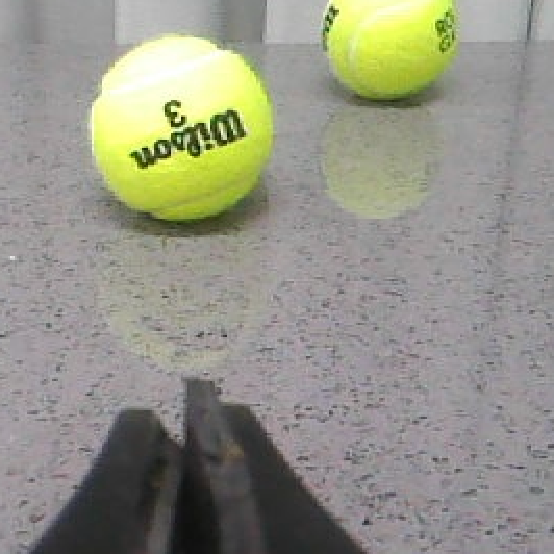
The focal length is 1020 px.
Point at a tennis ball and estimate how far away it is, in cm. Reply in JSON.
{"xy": [184, 130], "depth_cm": 35.4}
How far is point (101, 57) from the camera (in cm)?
62.9
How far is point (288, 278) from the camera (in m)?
0.35
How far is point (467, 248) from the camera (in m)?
0.36
